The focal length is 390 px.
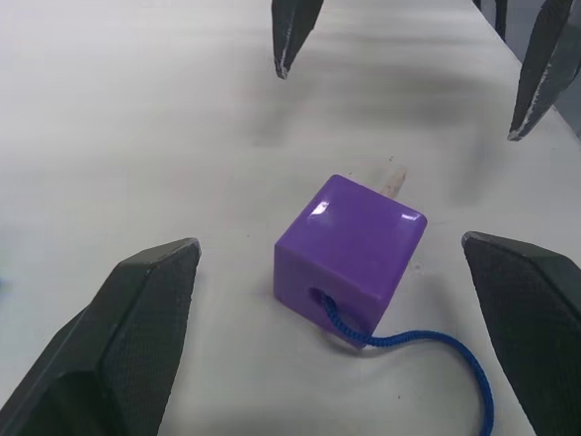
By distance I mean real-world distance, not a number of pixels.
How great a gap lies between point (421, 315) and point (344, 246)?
0.04 metres

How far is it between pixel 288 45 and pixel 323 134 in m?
0.04

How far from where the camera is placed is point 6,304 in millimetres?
110

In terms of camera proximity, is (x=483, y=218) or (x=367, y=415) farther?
(x=483, y=218)

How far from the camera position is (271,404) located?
3.77 inches

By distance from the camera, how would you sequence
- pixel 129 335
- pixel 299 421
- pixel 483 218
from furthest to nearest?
1. pixel 483 218
2. pixel 299 421
3. pixel 129 335

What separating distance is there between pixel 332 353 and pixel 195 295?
0.04 meters

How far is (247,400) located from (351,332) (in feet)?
0.10

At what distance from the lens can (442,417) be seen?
95 mm

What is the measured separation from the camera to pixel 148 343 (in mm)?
70

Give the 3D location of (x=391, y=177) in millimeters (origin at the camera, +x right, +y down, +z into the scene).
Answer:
(37, -15, 145)

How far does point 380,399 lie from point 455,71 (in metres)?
0.16

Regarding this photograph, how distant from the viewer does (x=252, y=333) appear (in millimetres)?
107

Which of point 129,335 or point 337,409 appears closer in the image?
point 129,335

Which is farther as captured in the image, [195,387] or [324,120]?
[324,120]

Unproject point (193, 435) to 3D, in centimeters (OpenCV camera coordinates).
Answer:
(-2.2, 5.0, 9.0)

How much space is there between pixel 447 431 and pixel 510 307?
0.119ft

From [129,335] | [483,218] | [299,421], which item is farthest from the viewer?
[483,218]

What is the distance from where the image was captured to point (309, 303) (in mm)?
103

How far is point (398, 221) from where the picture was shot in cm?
10.0

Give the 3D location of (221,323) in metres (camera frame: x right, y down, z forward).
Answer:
(-0.019, 0.029, 0.108)

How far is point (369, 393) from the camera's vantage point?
9.8cm

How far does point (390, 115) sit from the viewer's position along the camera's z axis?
0.17 meters
